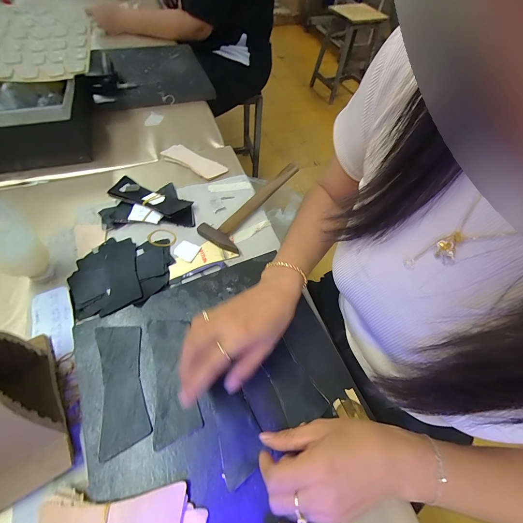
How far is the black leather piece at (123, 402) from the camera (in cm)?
32.3
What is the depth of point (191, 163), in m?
0.567
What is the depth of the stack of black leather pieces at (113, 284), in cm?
41.6
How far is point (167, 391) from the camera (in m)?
0.329
